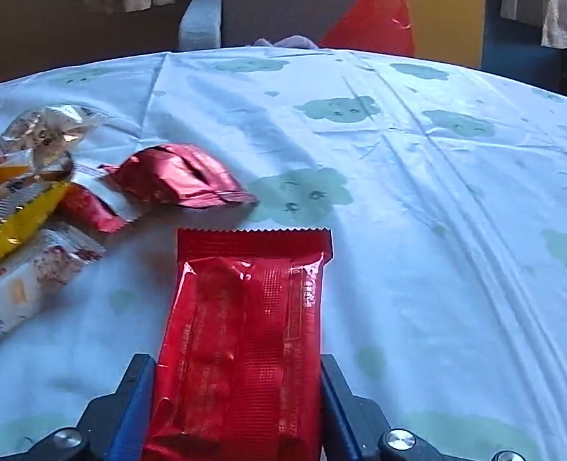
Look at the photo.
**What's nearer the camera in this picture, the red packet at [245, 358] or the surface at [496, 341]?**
The red packet at [245, 358].

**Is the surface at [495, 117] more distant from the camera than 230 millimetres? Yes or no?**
yes

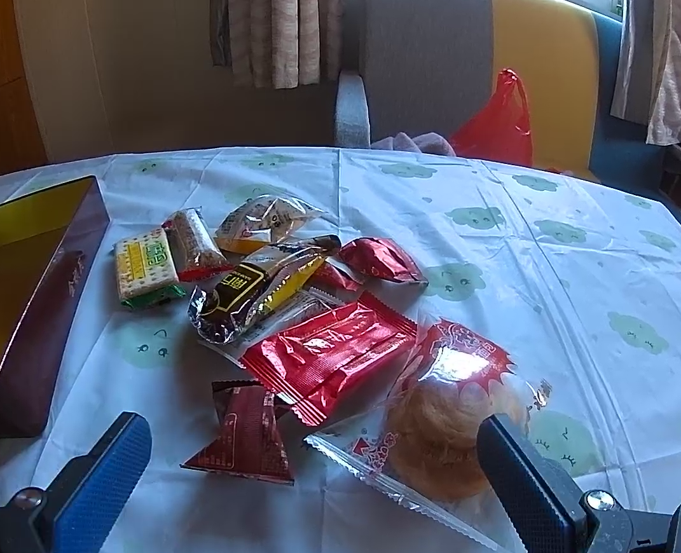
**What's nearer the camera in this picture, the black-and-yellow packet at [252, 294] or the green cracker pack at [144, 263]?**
The black-and-yellow packet.

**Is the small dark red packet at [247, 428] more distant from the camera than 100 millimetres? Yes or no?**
yes

